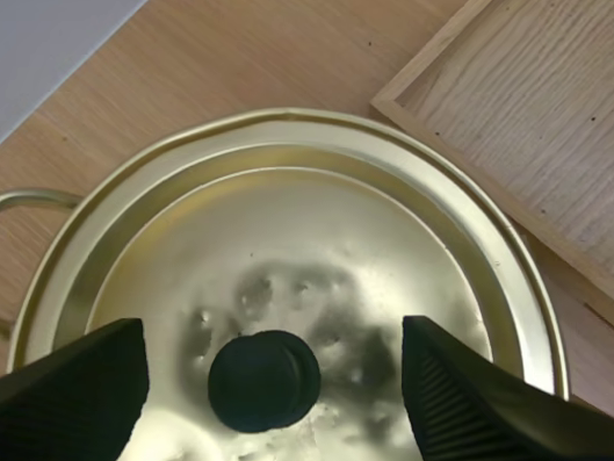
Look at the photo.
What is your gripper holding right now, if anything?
My gripper isn't holding anything.

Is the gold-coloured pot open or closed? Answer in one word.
Closed

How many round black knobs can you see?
There is one round black knob.

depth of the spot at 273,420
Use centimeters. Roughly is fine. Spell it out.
eleven centimetres

